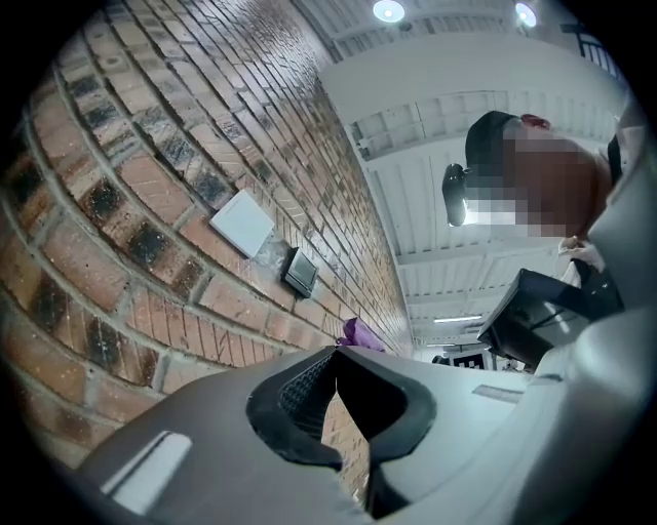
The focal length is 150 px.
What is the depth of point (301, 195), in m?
0.394
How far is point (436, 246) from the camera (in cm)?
186.6
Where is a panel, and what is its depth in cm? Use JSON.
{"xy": [303, 272], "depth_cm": 34.6}
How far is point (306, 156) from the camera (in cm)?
43.3
